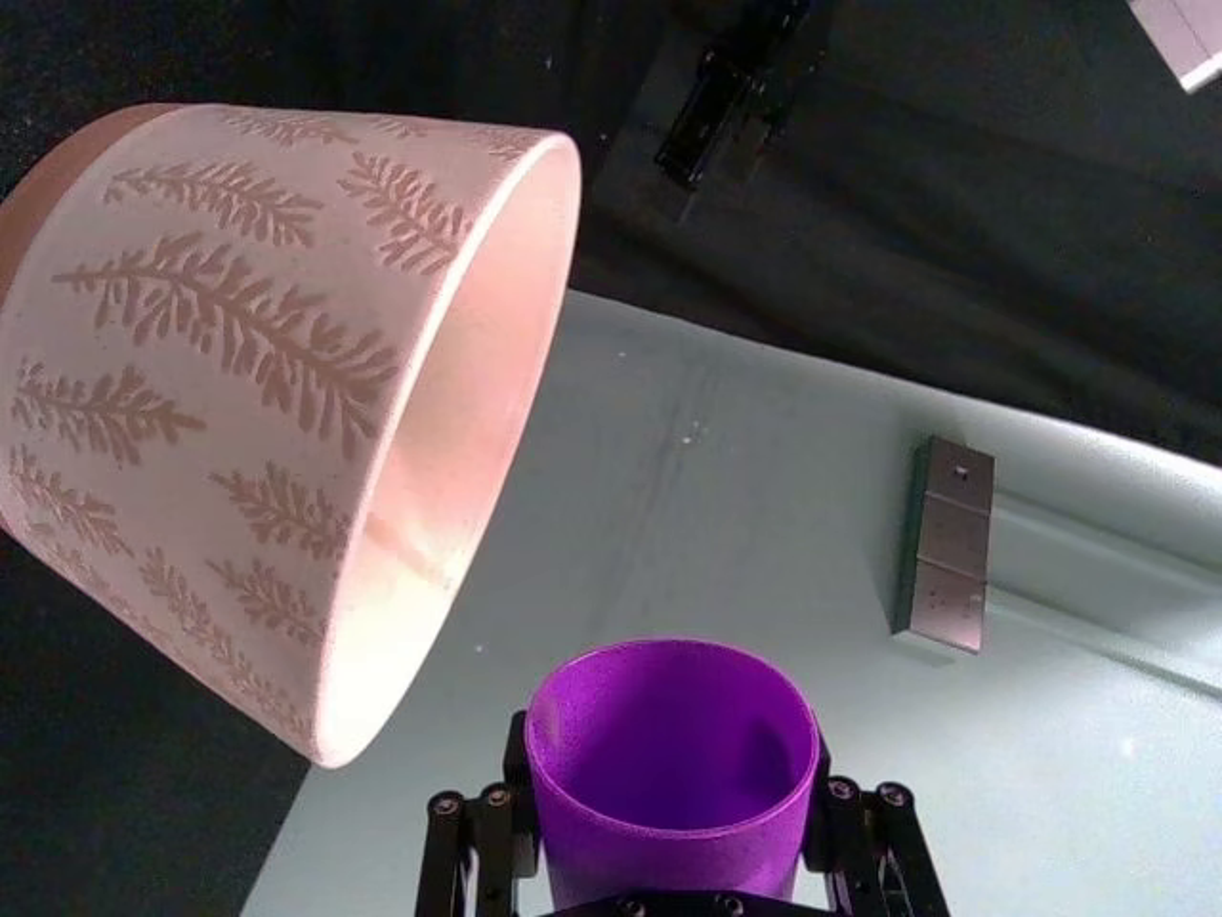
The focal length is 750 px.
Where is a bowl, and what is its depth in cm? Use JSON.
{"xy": [289, 402], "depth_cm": 9.9}
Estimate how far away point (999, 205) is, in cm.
78.6
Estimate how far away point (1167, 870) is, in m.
0.779
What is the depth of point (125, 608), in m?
0.122
